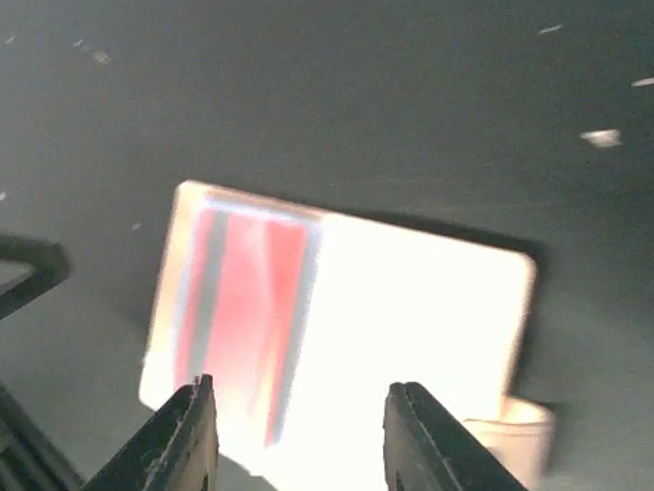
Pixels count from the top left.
From the camera's viewpoint, the closer of point (98,356) and point (577,76) is point (577,76).
The distance between the lens and point (568,0) is 16.7 cm.
The z-distance from the camera to point (541,41) is 17.2 cm.
As far as I can tell, point (514,292) is 16.9 cm from the camera.
In this image, the depth of point (264,357) is roughly 21.6 cm.
The distance between the lens and point (583,45) is 16.5 cm.
Going straight from point (514,292) to point (98,356) covers 22.0 cm.
